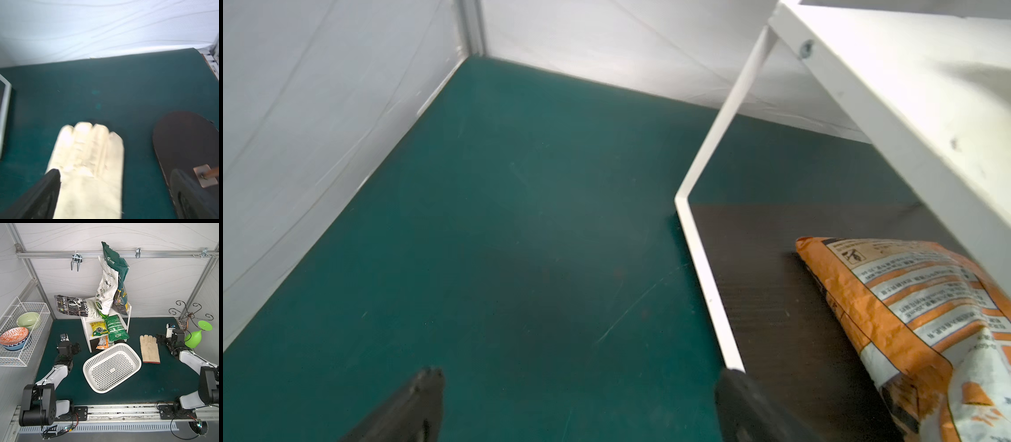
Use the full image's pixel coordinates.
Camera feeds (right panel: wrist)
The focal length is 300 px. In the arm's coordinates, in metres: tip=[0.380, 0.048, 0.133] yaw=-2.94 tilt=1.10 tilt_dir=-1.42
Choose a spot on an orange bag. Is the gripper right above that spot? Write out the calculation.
Orange bag: at (915, 310)
Where the gripper would land: (561, 418)
Gap right in the image ≈ 0.216 m
Gap up in the image ≈ 0.050 m
Image right, in the arm's axes = (cos(yaw), sin(yaw)) = (cos(-2.94), sin(-2.94)) = (-0.980, -0.200)
Image up, in the arm's axes = (-sin(yaw), cos(yaw)) = (0.200, -0.980)
Move = gap right * image right + gap up * image up = 0.216 * (-0.980, -0.200) + 0.050 * (0.200, -0.980) = (-0.202, -0.092) m
Target = tip + move = (0.380, 0.048) + (-0.202, -0.092) = (0.178, -0.044) m
Distance to move = sqrt((-0.202)^2 + (-0.092)^2) = 0.222 m
Lined up (within 0.02 m)? 0.222 >= 0.02, so no
